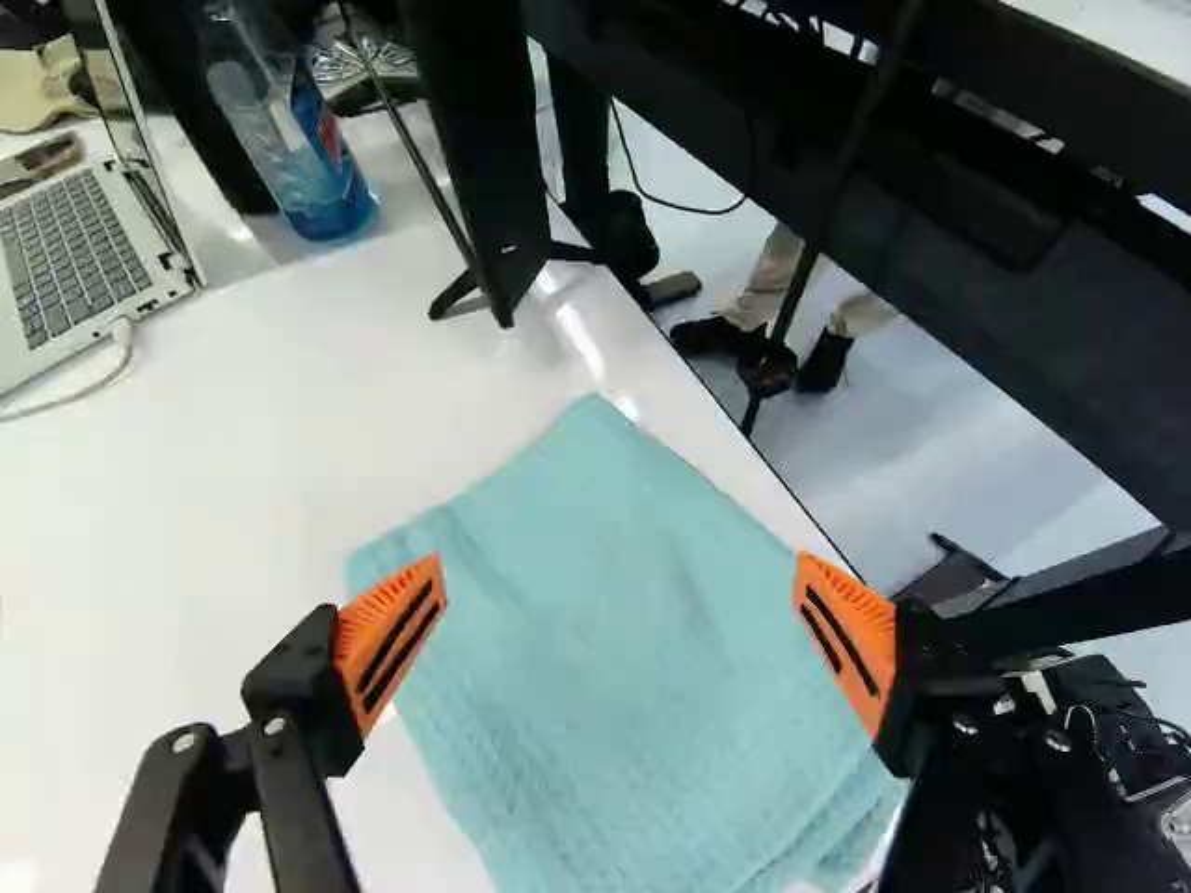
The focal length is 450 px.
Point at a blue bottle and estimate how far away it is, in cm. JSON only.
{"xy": [267, 93], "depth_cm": 32.1}
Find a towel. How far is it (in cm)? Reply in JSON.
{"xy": [626, 717], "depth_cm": 21.4}
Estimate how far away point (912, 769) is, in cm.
10.6
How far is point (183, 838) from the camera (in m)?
0.083
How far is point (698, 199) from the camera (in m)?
1.731
